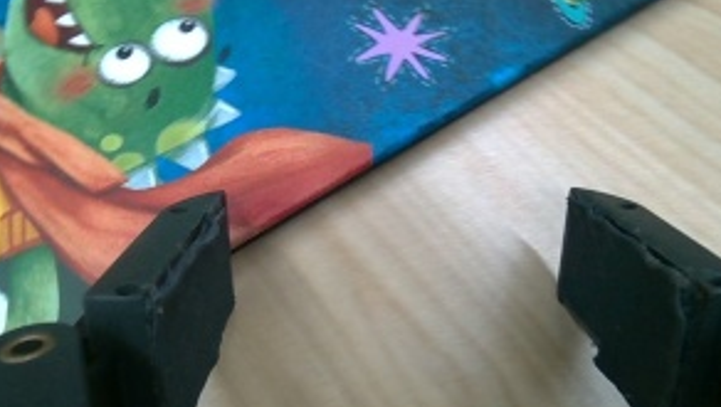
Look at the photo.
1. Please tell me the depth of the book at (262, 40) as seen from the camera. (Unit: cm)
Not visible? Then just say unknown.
around 11.6 cm
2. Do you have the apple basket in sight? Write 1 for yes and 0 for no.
0
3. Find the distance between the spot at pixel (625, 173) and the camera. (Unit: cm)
around 11.8 cm
